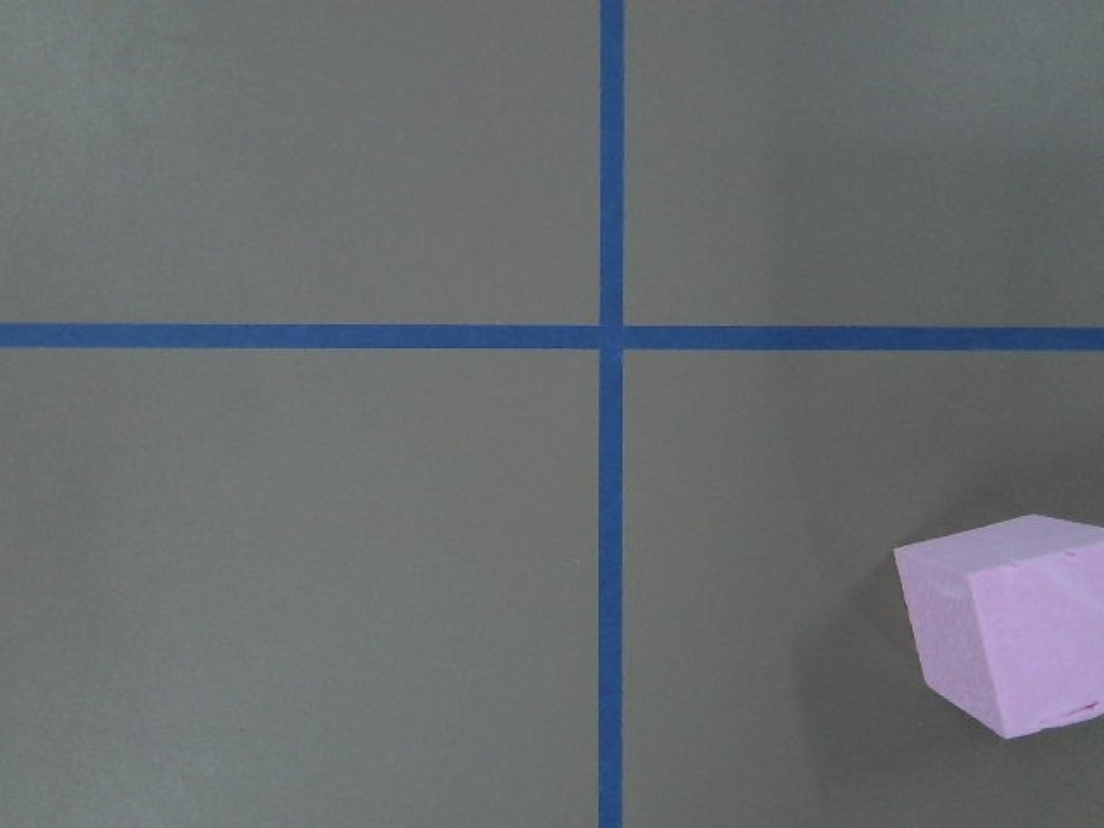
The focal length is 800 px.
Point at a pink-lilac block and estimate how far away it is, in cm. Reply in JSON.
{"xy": [1009, 623], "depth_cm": 27.5}
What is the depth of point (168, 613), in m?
0.336
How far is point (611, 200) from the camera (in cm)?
33.7
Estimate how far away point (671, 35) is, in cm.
33.7
